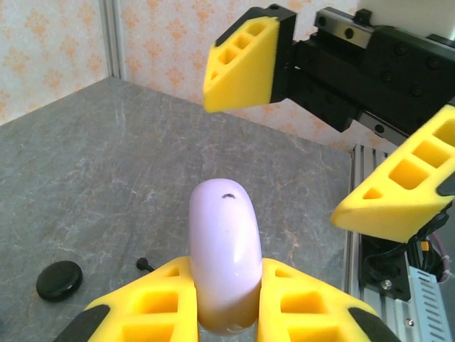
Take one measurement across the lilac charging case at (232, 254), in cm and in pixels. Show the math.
Physical size ~ 1.9 cm
Edge pixels: (190, 258), (261, 253)
Apparent size = sqrt((261 - 190)**2 + (258 - 253)**2) = 71 px
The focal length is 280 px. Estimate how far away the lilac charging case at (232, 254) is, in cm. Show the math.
Depth = focal length * physical size / apparent size = 280 * 1.9 / 71 = 7.5 cm
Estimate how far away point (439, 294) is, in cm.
41.1
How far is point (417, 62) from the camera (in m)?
0.131
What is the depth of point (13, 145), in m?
0.528
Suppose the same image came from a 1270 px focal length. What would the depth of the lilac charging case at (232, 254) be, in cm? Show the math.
Depth = focal length * physical size / apparent size = 1270 * 1.9 / 71 = 34.0 cm
